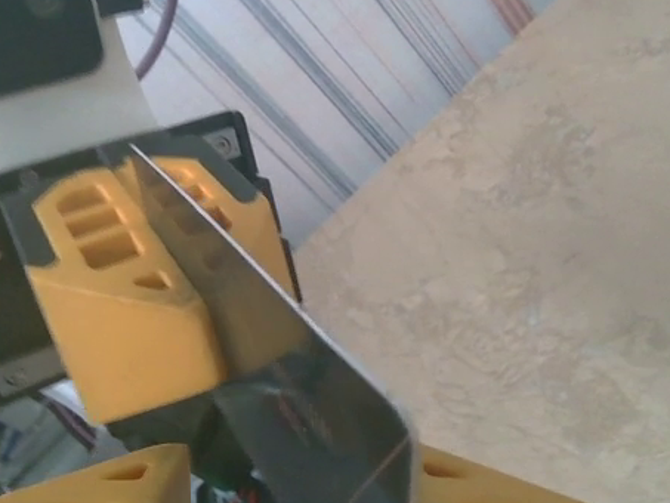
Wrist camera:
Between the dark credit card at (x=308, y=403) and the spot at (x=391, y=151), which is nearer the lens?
the dark credit card at (x=308, y=403)
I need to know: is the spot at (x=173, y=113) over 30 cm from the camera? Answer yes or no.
yes
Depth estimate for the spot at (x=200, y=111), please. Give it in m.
0.679 m
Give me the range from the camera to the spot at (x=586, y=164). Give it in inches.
18.8 in
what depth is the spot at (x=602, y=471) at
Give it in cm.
32.2 cm
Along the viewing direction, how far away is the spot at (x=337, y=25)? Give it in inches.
27.0 in
